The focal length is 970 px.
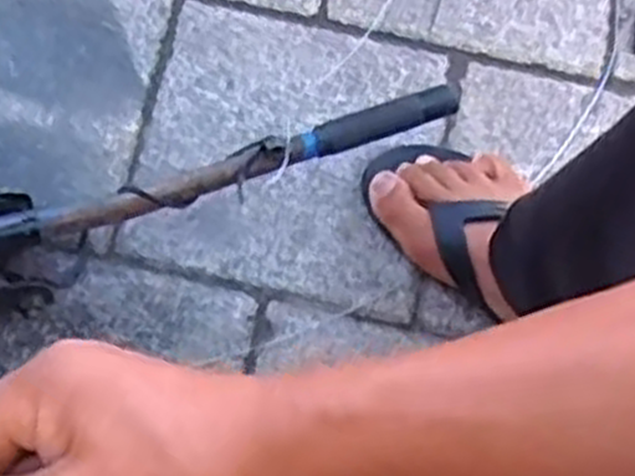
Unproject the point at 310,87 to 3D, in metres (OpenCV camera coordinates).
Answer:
(-0.007, -0.129, 0.838)

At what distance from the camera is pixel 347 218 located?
0.809 metres

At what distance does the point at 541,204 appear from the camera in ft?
2.071

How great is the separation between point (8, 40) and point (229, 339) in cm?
31.8

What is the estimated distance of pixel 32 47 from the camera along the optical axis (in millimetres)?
811

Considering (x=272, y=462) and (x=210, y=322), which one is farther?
(x=210, y=322)

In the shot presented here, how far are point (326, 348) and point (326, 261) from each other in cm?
7.1

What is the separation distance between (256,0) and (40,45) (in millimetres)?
192

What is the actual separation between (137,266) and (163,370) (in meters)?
0.423

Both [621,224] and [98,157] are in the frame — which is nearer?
[621,224]

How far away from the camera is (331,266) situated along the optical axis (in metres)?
0.793

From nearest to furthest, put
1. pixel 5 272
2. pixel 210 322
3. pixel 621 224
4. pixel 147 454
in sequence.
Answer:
pixel 147 454, pixel 621 224, pixel 5 272, pixel 210 322

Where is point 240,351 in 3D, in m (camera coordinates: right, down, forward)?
(-0.061, 0.090, 0.766)

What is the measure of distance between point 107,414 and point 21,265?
384 mm

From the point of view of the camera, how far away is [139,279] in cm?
77.2

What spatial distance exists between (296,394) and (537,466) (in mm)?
84

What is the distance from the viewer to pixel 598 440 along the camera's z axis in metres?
0.311

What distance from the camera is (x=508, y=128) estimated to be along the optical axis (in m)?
0.848

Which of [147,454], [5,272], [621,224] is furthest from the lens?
[5,272]

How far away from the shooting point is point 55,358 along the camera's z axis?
0.358 metres

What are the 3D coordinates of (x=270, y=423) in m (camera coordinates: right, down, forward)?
(-0.017, 0.065, 0.343)

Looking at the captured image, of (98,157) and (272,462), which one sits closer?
(272,462)

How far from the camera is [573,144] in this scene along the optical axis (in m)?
0.854
